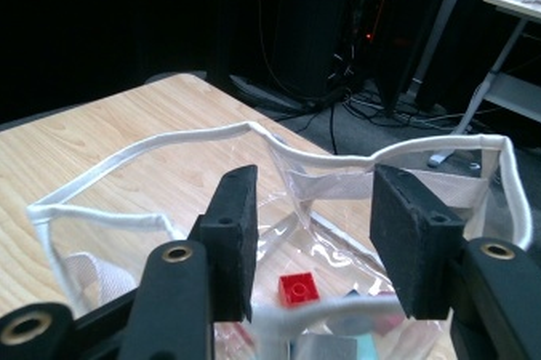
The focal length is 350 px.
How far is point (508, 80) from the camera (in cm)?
163.1
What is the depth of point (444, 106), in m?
2.006
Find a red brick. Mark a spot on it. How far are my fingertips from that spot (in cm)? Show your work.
Where the fingertips would meet: pixel (313, 188), depth ≈ 11.2 cm
Red brick: pixel (298, 288), depth ≈ 32.3 cm
Ahead = object depth - fingertip depth = 32.3 - 11.2 = 21.1 cm
Right of the fingertips ≈ 0.3 cm
Down from the fingertips ≈ 10.6 cm
Straight-line distance = √(ahead² + right² + down²) = √(21.1² + 0.3² + 10.6²) = 23.6 cm
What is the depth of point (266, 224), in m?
0.395
